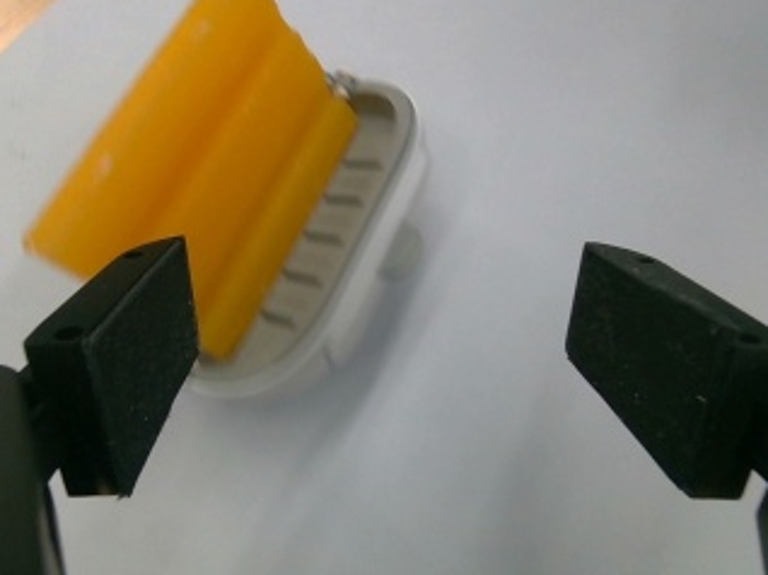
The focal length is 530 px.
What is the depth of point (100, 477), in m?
0.076
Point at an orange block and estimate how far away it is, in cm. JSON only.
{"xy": [199, 150], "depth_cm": 17.0}
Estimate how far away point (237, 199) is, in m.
0.180
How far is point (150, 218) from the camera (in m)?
0.164
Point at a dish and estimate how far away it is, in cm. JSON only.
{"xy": [375, 187], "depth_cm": 19.4}
